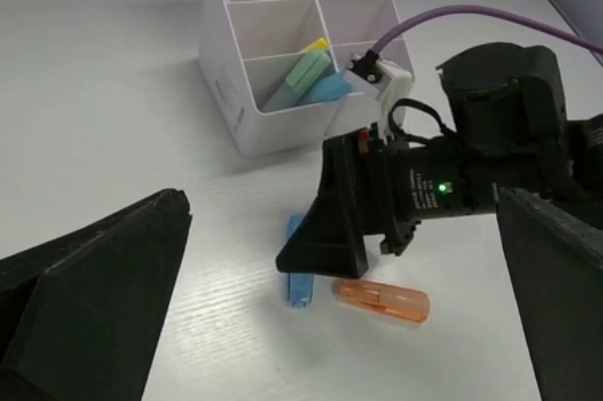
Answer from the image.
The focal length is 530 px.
* **lateral correction for the short translucent blue marker at (297, 286):** left 48 mm
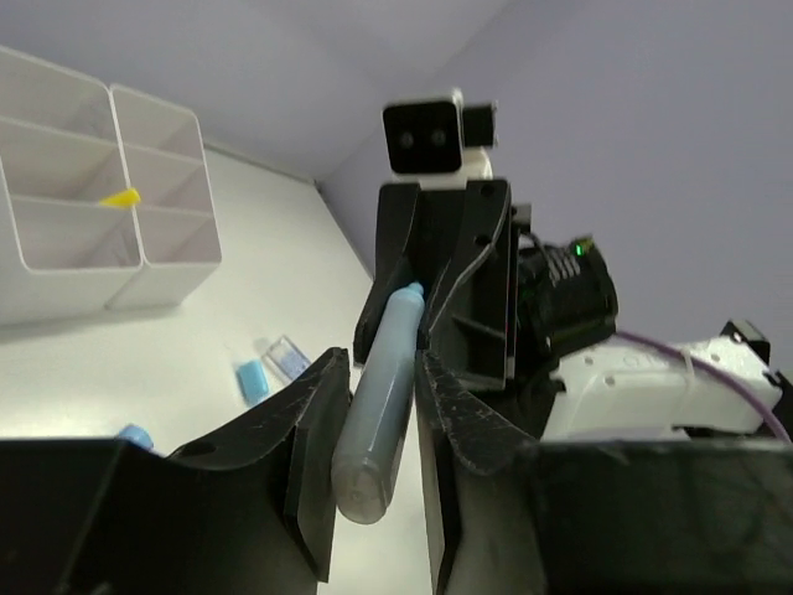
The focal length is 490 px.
* **lateral correction for the white organizer at (78, 257):** left 266 mm
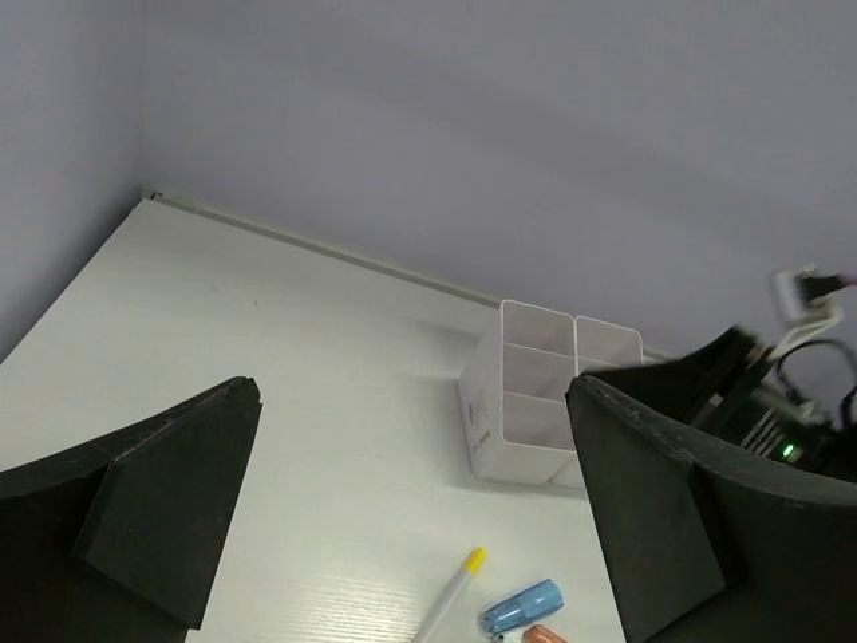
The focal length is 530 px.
* **lateral correction for the white organizer at (540, 449):** right 115 mm
